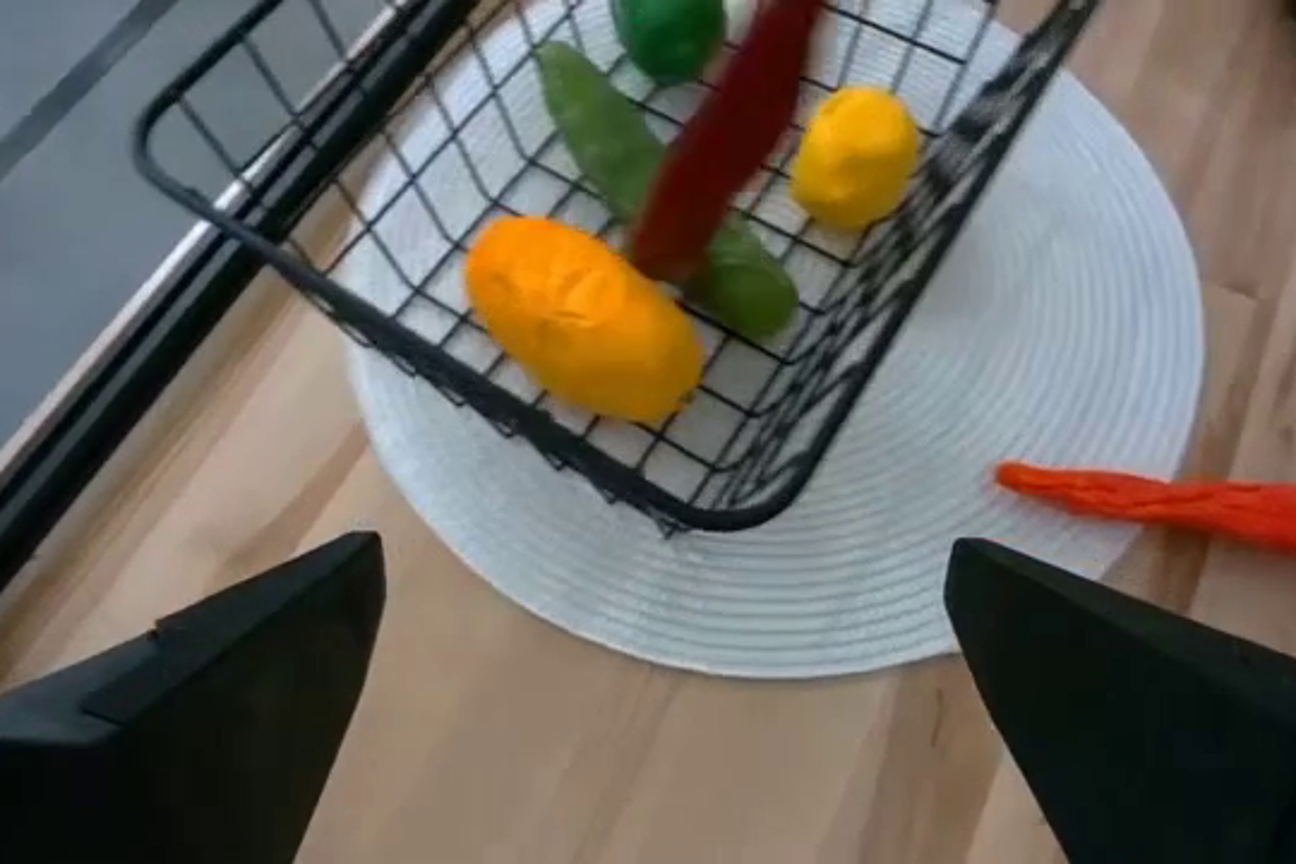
If this image were split down the middle into two tiles, which tile would hold the lemon, right or left?
=> right
Scanning the photo from right to left, which object comes up first: the orange mango or the lemon?
=> the lemon
